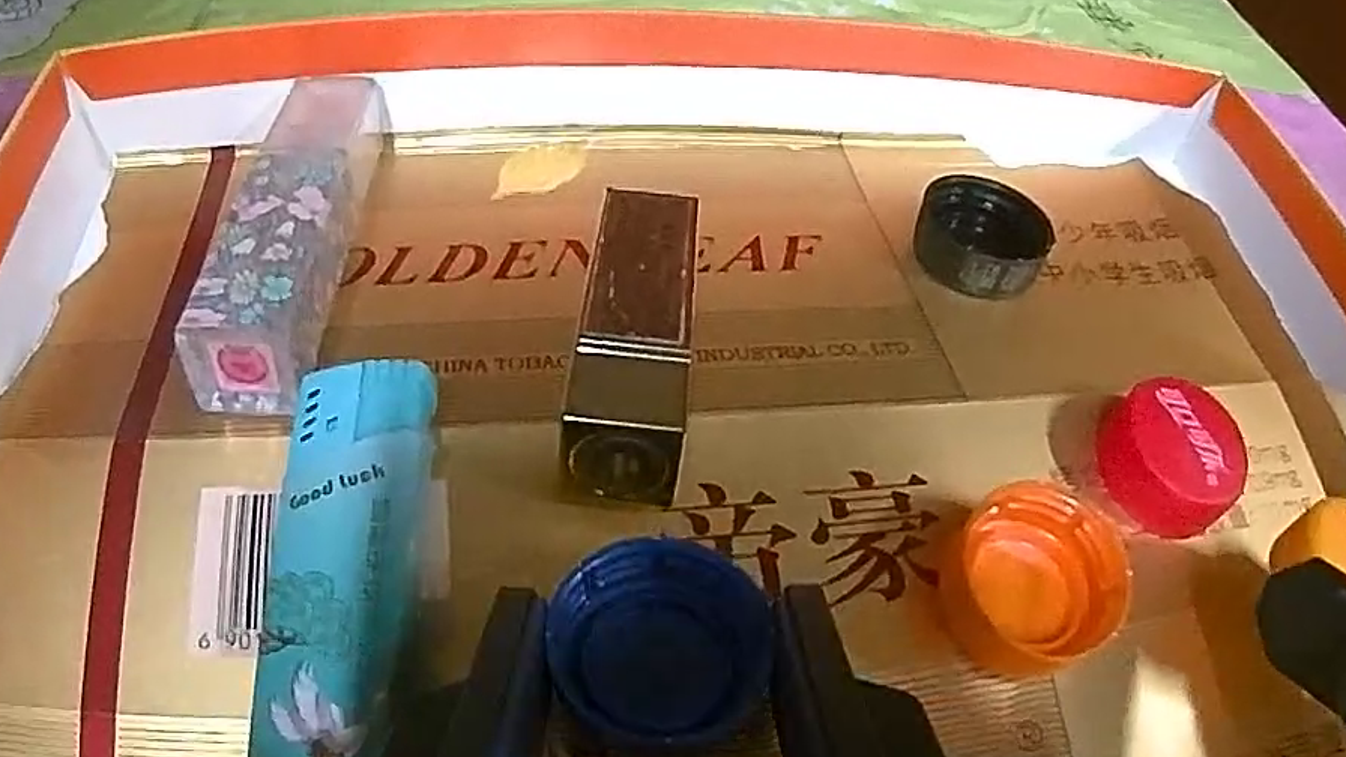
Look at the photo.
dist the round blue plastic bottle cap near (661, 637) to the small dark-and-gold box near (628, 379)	3.8 centimetres
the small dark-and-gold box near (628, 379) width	1.8 centimetres
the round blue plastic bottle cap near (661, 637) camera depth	12.7 centimetres
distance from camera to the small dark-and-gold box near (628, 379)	13.5 centimetres
